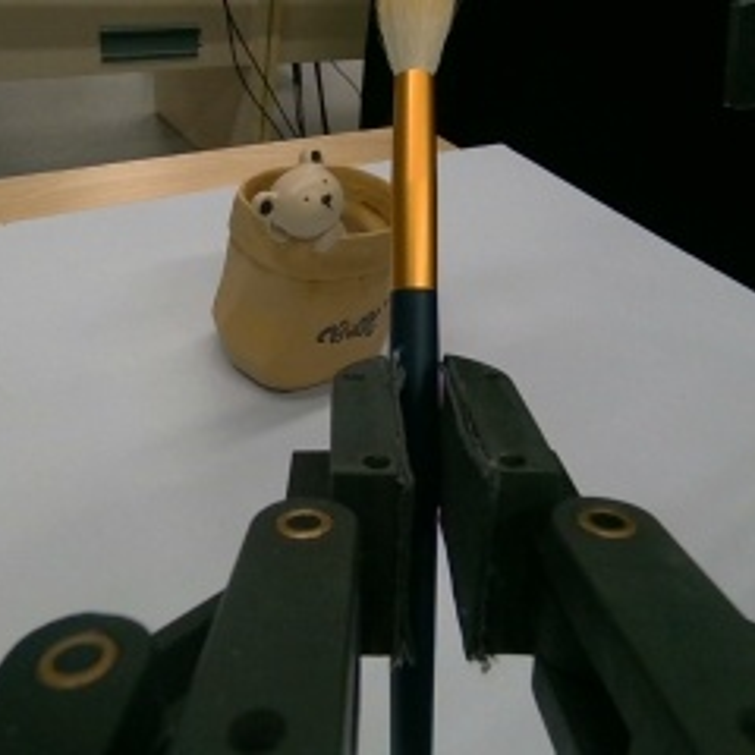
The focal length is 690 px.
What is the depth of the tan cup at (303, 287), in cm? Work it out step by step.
Physical size ≈ 10.0 cm
Edge pixels: (295, 389), (315, 151)
Size in pixels = √((315 − 295)² + (389 − 151)²) = 239 px
Distance from the camera = focal length × physical size / size in pixels = 690 × 10.0 / 239 = 28.9 cm
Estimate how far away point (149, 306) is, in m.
0.34
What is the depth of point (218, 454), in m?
0.27
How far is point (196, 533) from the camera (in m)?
0.24
